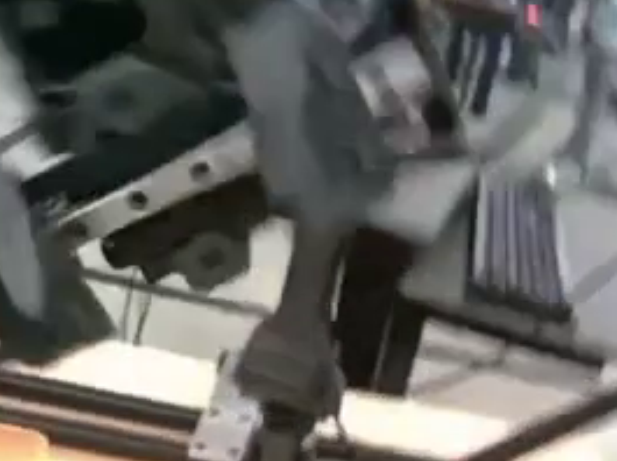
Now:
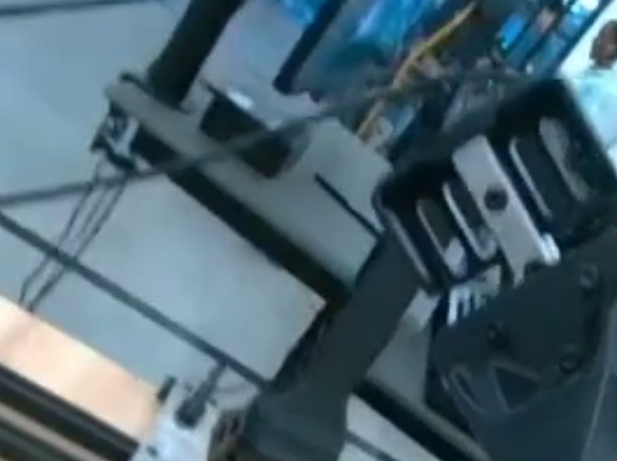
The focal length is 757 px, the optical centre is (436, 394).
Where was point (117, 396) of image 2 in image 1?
[182, 380]
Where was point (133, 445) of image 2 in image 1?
[198, 412]
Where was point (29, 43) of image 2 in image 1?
hidden
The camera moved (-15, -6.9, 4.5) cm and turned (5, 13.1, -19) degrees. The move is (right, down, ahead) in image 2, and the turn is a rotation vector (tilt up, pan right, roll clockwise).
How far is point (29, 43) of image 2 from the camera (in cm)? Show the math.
In image 1: hidden, so can't triangulate
Depth ~ 318.3 cm
